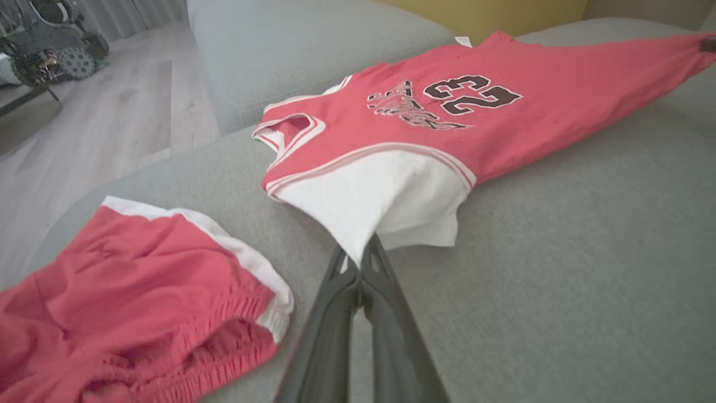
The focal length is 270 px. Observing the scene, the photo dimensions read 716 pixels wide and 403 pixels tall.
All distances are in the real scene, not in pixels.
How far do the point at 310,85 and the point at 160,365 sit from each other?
0.496 m

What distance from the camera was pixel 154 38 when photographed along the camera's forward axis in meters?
2.283

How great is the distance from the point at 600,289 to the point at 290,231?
9.03 inches

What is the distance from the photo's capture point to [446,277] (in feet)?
0.630

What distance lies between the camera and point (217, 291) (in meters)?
0.178

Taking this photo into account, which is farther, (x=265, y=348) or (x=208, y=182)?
(x=208, y=182)

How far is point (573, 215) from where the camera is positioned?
0.688 feet

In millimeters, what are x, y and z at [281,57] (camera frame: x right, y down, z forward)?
(-161, -328, 567)

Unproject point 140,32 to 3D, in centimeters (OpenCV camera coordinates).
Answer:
(-209.1, -174.6, 250.9)

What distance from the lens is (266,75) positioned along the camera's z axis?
0.536 metres

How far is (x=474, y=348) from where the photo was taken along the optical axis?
16.6 cm

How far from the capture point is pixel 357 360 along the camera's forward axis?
16.2 centimetres

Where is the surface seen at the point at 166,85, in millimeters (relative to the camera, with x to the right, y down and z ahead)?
(-1084, -725, 1508)

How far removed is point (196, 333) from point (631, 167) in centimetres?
36.6

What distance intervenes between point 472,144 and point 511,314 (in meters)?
0.135

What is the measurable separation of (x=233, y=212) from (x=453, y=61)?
1.244 feet

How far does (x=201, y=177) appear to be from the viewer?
1.008ft

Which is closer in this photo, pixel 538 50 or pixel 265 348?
pixel 265 348

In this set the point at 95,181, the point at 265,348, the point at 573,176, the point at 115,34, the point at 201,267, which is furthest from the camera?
the point at 115,34

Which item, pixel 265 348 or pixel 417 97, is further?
pixel 417 97

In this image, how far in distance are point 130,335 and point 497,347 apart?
0.234 m

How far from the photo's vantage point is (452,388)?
15.1cm

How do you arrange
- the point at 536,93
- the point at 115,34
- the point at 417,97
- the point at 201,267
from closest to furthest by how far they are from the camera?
the point at 201,267
the point at 536,93
the point at 417,97
the point at 115,34
